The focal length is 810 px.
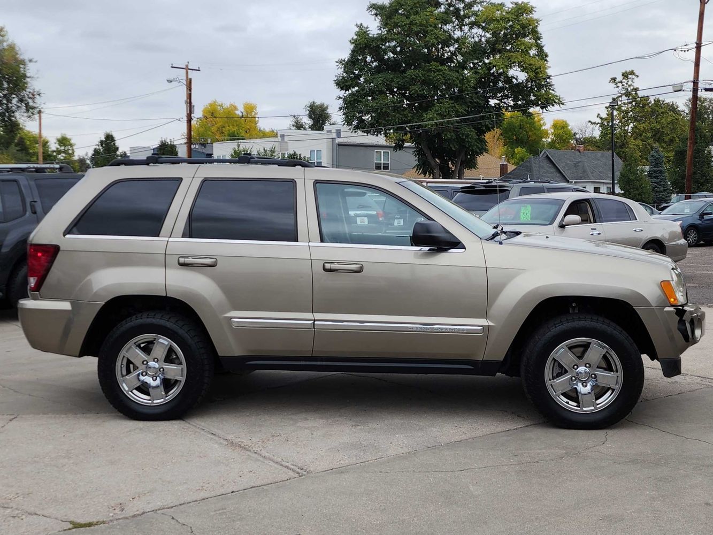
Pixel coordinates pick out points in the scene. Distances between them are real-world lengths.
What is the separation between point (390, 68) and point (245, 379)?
169ft

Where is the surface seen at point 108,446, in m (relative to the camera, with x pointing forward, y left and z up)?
(5.15, 1.58, -1.15)

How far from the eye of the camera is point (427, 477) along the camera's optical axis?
4.56 metres

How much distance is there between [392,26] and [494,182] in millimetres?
41311

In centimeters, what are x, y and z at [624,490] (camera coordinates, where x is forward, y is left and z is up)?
(432, -144, -120)

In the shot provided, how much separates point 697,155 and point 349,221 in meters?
51.6

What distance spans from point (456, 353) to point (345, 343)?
77 centimetres

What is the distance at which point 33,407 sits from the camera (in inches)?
243

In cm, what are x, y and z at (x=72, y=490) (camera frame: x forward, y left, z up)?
(437, 154, -121)

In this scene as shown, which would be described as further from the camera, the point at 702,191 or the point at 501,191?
the point at 702,191

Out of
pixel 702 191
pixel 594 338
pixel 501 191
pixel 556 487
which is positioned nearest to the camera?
pixel 556 487

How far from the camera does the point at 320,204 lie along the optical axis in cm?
577

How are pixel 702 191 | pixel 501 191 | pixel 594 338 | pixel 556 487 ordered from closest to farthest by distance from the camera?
pixel 556 487 → pixel 594 338 → pixel 501 191 → pixel 702 191

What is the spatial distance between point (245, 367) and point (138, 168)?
65.7 inches

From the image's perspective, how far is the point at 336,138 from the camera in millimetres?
73625

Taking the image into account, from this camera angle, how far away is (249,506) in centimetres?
414

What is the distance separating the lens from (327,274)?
5.55 metres

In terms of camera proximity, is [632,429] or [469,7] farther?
[469,7]

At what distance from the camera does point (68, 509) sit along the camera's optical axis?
4117 millimetres

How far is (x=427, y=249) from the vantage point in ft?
18.2

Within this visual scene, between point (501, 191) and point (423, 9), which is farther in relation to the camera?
point (423, 9)

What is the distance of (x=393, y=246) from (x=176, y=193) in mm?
1627

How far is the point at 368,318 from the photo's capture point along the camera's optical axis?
5.52 meters
